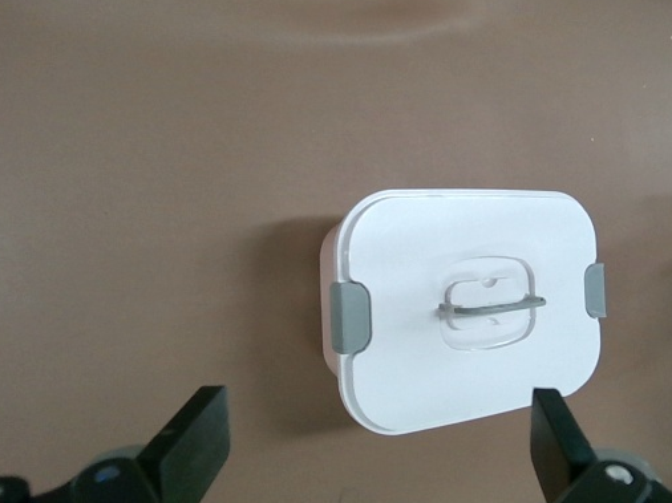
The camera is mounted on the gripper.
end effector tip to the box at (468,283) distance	15 in
